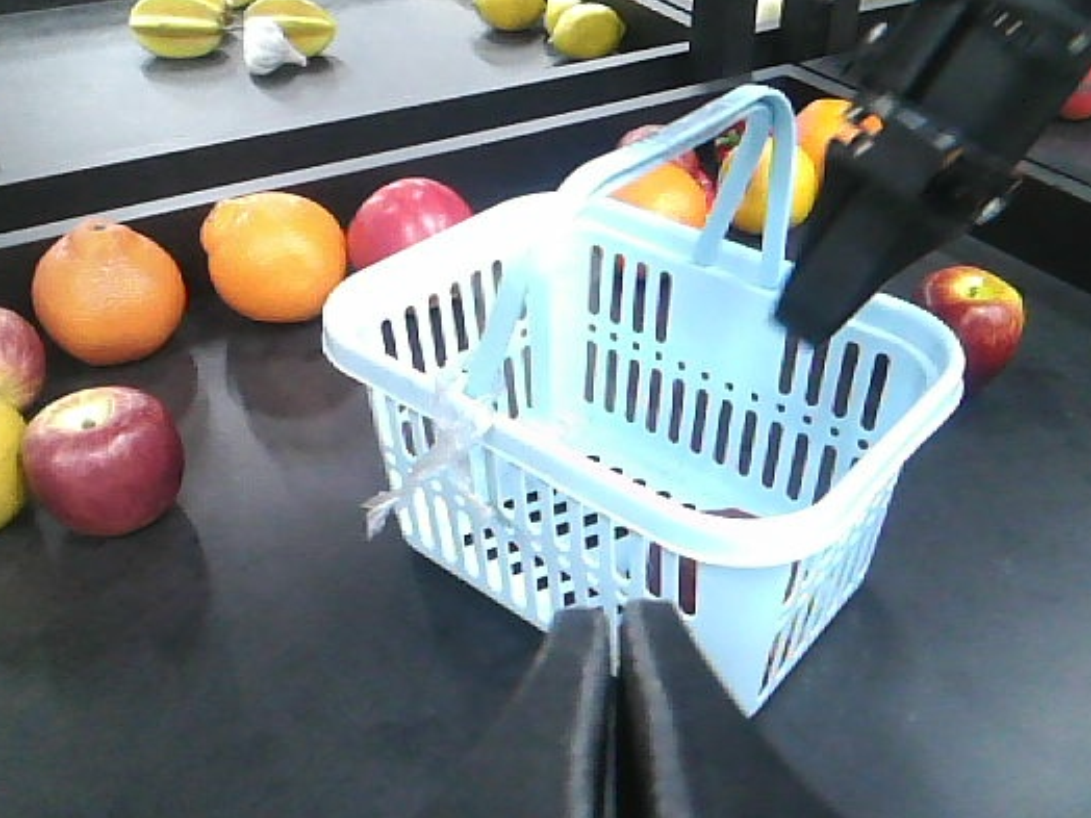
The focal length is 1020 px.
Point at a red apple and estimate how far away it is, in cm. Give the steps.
Position in the image: (105, 454)
Edge pixels: (86, 390), (122, 534)
Size in the image = √((122 − 86)² + (534 − 390)²) = 148 px
Physical size ≈ 8.3 cm
Depth = focal length × physical size / size in the image = 1020 × 8.3 / 148 = 57.2 cm
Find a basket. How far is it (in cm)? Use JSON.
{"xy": [609, 433], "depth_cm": 65.2}
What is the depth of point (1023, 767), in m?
0.472
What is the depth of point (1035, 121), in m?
0.339
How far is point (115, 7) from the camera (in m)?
1.350
